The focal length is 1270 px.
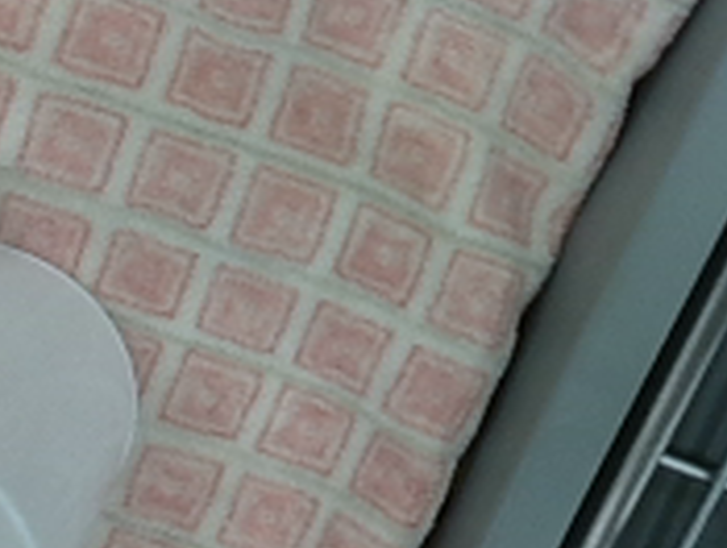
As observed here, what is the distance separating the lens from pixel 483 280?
0.259 metres

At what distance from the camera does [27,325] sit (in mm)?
247

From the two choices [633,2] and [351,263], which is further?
[351,263]

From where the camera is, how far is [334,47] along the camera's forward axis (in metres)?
0.256

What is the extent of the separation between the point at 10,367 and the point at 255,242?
5.6cm

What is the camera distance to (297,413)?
27.9cm

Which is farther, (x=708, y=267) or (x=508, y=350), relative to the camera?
(x=508, y=350)

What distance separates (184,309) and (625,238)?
0.094m

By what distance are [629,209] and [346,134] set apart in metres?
0.059

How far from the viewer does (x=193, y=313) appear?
0.894ft

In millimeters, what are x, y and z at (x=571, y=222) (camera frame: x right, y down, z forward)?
(44, -11, 268)

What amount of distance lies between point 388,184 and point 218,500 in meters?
0.081

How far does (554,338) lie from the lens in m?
0.258

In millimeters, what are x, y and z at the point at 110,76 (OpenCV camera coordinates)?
(-50, -39, 254)

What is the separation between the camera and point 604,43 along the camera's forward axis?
0.809 feet

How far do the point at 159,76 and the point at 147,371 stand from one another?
64 mm

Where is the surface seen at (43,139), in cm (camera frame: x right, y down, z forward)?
(-6.3, -2.7, 25.5)

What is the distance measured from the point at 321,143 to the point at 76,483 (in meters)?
0.081

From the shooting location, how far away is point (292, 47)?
25.7 cm

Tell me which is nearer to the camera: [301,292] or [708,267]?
[708,267]

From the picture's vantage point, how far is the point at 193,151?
259 mm
